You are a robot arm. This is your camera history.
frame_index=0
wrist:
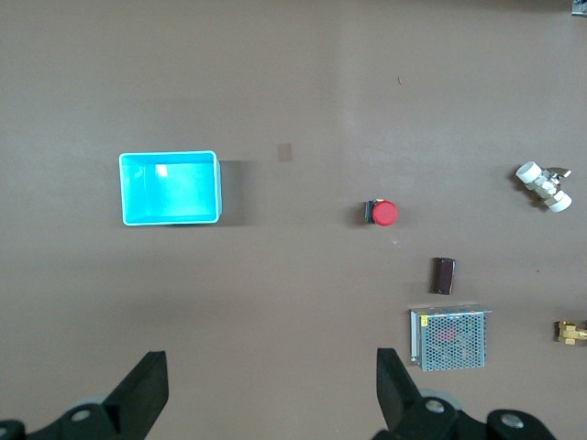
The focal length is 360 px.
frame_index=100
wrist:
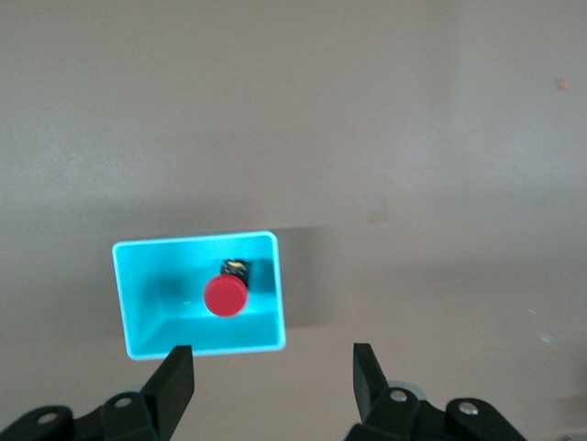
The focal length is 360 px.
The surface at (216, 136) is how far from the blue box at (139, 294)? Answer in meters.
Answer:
0.173 m
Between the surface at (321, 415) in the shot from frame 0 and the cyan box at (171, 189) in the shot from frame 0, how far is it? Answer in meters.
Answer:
0.485 m
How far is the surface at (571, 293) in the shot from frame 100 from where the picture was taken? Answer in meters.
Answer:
0.392 m
